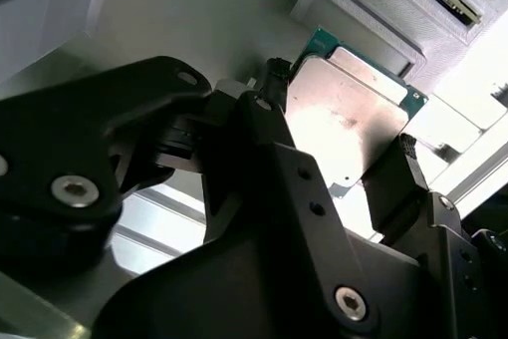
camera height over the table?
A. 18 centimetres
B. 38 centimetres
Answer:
A.
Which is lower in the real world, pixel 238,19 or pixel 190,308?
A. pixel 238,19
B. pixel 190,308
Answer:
A.
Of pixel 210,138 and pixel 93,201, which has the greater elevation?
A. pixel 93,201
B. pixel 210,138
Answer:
A.
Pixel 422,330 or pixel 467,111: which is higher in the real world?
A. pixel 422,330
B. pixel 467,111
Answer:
A.
